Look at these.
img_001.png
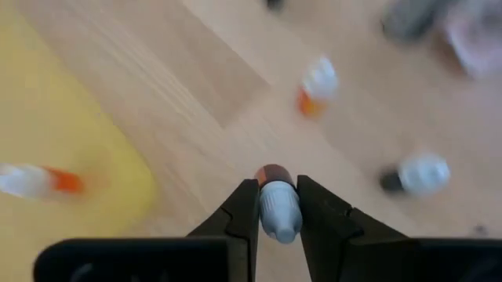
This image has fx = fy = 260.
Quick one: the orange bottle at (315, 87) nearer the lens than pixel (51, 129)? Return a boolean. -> True
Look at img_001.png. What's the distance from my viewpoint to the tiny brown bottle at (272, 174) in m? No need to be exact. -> Approximately 0.11 metres.
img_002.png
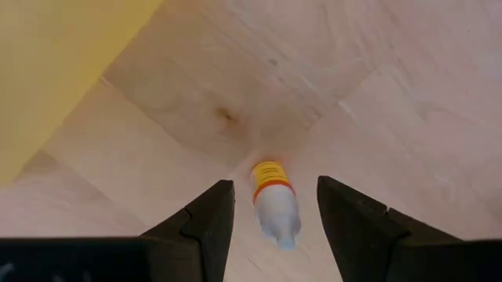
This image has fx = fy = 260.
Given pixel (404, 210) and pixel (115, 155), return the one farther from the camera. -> Pixel (404, 210).
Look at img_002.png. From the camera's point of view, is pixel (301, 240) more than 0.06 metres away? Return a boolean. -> True
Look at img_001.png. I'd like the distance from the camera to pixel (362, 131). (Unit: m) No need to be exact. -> Approximately 0.18 metres.
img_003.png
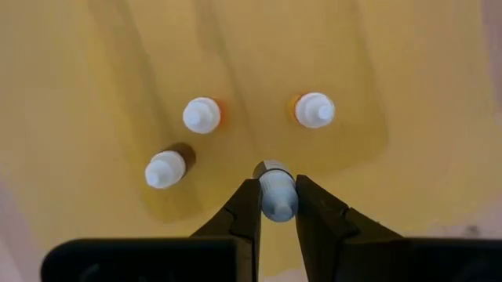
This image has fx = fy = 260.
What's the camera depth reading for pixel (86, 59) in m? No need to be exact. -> Approximately 0.15 metres.
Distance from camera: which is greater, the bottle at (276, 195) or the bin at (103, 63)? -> The bin.
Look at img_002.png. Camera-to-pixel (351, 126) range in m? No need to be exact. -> Approximately 0.12 metres.
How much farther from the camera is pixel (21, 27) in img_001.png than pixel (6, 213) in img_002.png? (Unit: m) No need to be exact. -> 0.09 metres.
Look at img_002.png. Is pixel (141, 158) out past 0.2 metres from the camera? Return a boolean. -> False
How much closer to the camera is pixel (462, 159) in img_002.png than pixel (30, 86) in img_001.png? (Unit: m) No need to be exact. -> 0.06 metres.
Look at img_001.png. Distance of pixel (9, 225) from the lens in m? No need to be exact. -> Approximately 0.17 metres.
